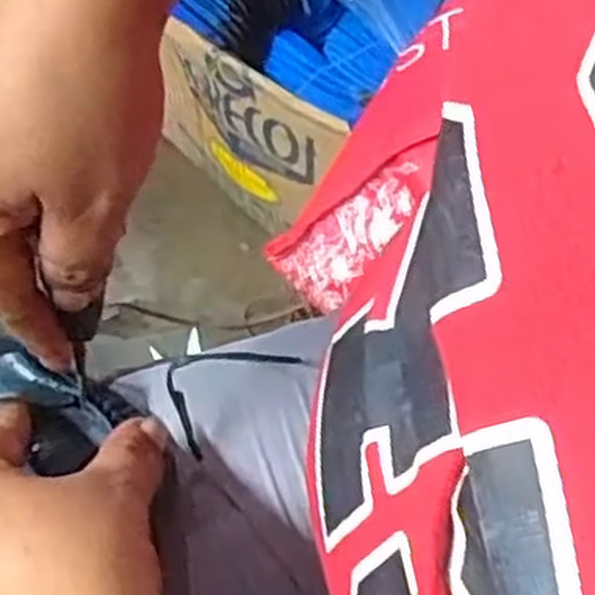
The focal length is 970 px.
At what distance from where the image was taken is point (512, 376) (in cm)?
18.0

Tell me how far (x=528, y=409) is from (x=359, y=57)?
2.128ft

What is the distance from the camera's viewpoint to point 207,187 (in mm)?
990

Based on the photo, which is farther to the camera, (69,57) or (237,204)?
(237,204)

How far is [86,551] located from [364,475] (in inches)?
3.03

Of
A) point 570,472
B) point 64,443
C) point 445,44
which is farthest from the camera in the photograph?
point 445,44

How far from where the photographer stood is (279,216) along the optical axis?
90.2 cm

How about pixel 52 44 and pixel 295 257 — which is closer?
pixel 52 44

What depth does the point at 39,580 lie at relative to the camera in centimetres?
25.4

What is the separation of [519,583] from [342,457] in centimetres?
10.0

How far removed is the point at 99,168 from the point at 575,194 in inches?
5.87

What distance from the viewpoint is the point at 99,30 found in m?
0.258

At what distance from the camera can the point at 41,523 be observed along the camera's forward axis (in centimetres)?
26.9

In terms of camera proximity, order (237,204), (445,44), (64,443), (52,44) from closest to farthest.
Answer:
(52,44) → (64,443) → (445,44) → (237,204)

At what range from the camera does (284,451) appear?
0.359 metres

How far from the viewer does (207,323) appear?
0.906 metres

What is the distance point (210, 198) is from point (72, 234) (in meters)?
0.704

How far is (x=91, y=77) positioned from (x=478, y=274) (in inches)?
5.08

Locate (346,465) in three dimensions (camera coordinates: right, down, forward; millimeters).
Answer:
(13, 46, 263)

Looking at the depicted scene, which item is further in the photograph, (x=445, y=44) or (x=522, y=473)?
(x=445, y=44)

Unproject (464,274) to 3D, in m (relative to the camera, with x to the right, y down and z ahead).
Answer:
(0.033, -0.004, 0.189)

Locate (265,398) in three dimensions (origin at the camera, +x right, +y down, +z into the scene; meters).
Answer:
(-0.012, 0.039, 0.369)

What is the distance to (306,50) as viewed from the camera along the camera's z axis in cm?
78.4
